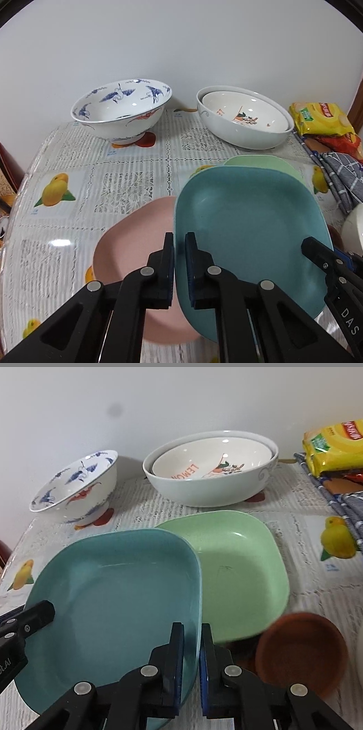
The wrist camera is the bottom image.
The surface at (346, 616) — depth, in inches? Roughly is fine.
The camera sees the surface at (346, 616) at a depth of 6 inches.
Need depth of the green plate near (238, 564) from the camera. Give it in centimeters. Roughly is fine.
The distance from the camera to the green plate near (238, 564) is 22 centimeters.
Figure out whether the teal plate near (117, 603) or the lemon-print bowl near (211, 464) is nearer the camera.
Comparing the lemon-print bowl near (211, 464) and the teal plate near (117, 603), the smaller distance from the camera belongs to the teal plate.
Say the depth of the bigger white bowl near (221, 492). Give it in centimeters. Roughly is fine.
The distance between the lens and the bigger white bowl near (221, 492) is 24 centimeters.
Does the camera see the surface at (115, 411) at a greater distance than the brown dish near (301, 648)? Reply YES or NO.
YES
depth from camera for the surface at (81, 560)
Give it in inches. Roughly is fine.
The depth of the surface at (81, 560) is 7 inches.
